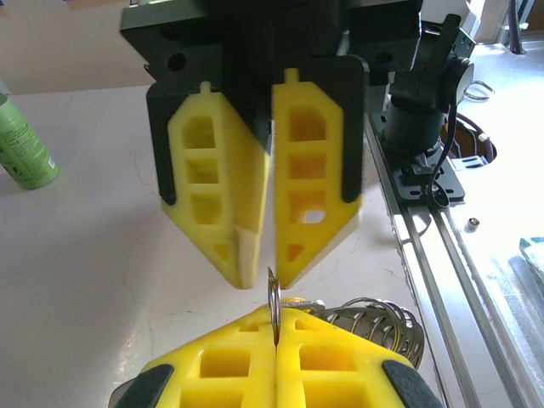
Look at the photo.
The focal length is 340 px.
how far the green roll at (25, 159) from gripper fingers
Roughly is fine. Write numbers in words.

Forty-three centimetres

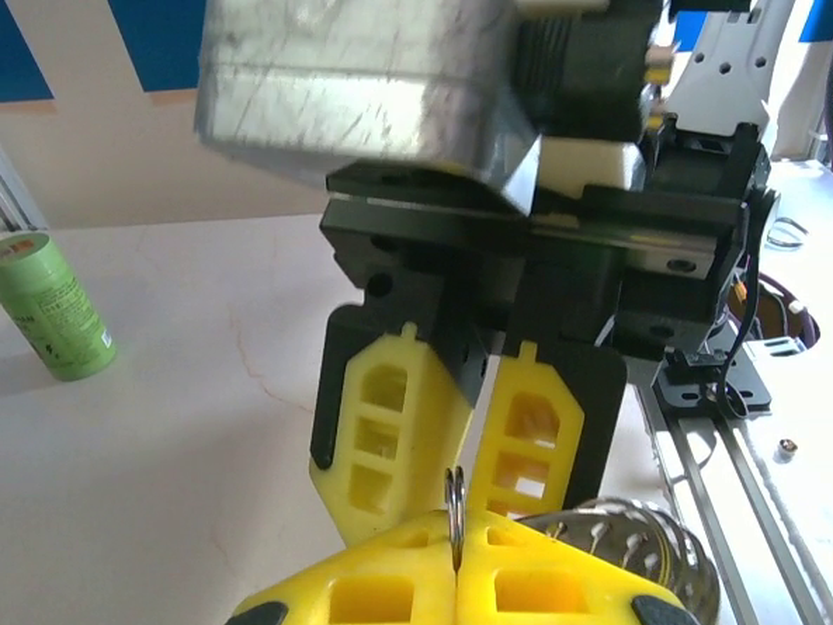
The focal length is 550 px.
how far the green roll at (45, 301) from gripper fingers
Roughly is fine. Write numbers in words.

Forty-two centimetres

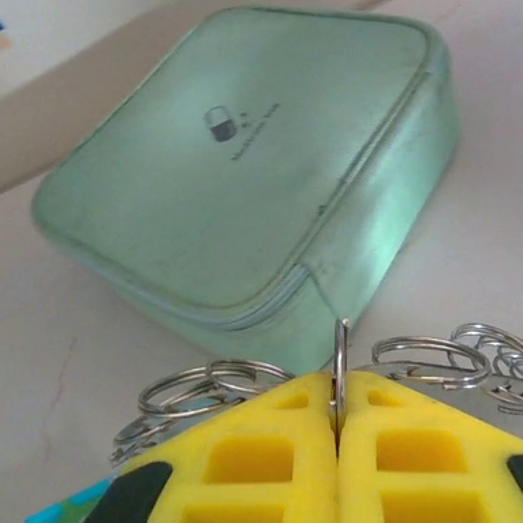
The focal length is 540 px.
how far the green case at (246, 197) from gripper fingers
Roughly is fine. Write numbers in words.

Twenty-three centimetres

